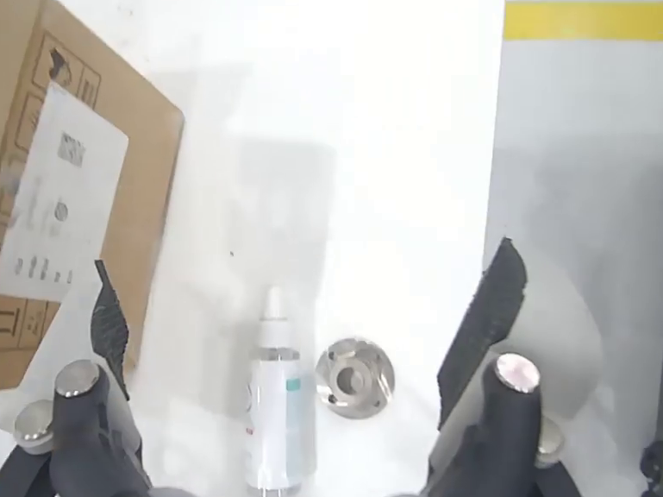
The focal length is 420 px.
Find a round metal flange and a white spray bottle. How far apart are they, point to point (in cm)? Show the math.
Round metal flange: pixel (356, 380), depth ≈ 28.0 cm
White spray bottle: pixel (278, 407), depth ≈ 27.5 cm
Difference across the image ≈ 5.5 cm
Depth difference = 28.0 − 27.5 = 0.5 cm
Distance = √(difference across the image² + depth difference²) = √(5.5² + 0.5²) = 5.5 cm
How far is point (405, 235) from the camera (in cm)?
30.2
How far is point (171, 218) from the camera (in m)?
0.37
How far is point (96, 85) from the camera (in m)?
0.27
